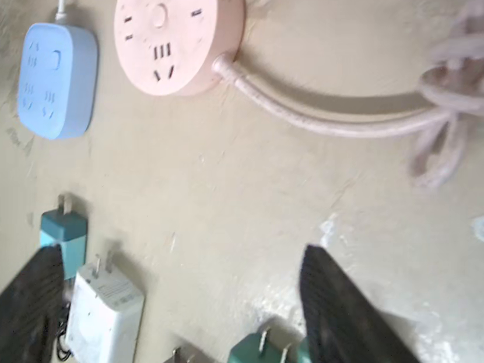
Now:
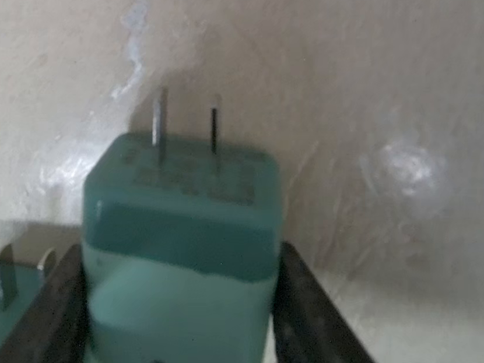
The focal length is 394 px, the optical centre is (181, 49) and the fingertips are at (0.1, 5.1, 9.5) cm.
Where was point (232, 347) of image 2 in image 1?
out of view
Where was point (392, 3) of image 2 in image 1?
[458, 261]
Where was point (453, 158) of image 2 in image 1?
out of view
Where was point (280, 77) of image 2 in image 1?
[399, 282]
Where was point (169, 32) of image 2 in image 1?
[342, 239]
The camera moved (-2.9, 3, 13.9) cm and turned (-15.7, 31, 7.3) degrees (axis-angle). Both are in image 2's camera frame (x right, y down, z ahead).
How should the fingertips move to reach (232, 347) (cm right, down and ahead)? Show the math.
Match in image 1: out of view, so can't triangulate
Depth ≈ 8.0 cm
Right of the camera ≈ 1.0 cm
Down from the camera ≈ 5.7 cm
Offset = (right, down, depth) − fingertips = (1.0, 5.7, 8.0) − (0.1, 5.1, 9.5) = (0.9, 0.6, -1.5) cm
If I closed now, would that point be between the fingertips? yes
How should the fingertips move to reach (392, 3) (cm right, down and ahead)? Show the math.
Match in image 1: (458, 261)
Lens distortion: small
Corrected for the turn = (458, 261) rotated by (15.7, -31, -7.3) degrees = (211, 96)
Shift in x = 211 − 392 = -181 px
Pixels from centre = 211 − 181 = 30 px
Depth = (focal length × move right − pixels from centre × move ahead) ÷ shift = (394 × (-2.9) − 30 × 13.9) ÷ (-181) = (-1142.6 − 417) ÷ (-181) = -1559.6 ÷ (-181) = 8.6 cm
Right of the camera = (x − centre x) × depth ÷ focal length = (392 − 181) × 8.6 ÷ 394 = 4.6 cm
Down from the camera = (y − centre y) × depth ÷ focal length = (3 − 49) × 8.6 ÷ 394 = -1.0 cm
Offset = (right, down, depth) − fingertips = (4.6, -1.0, 8.6) − (0.1, 5.1, 9.5) = (4.5, -6.1, -0.9) cm
If I closed now, would that point be between the fingertips? no
